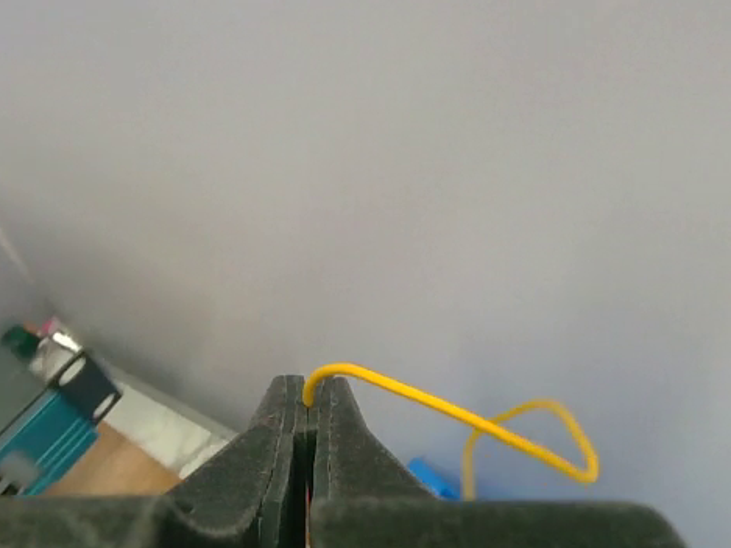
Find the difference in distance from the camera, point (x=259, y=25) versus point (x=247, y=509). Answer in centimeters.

18.7 centimetres

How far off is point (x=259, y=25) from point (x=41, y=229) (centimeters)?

34.9 centimetres

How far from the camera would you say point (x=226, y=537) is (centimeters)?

4.1 centimetres

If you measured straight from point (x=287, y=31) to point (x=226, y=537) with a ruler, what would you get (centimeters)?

24.0 centimetres

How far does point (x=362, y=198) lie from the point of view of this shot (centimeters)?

29.5 centimetres

